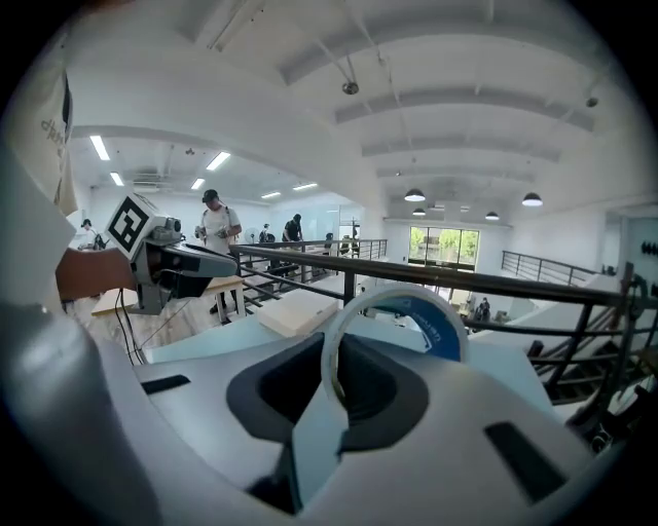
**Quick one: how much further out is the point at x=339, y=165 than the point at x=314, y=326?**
2.68 meters.

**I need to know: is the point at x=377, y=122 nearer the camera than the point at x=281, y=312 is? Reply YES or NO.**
NO.

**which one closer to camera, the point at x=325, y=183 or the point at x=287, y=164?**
The point at x=287, y=164.

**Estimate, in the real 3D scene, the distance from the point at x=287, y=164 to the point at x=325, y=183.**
1.02 meters.

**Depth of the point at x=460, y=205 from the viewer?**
4.70 meters.

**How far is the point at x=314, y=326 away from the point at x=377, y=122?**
4.15 meters.

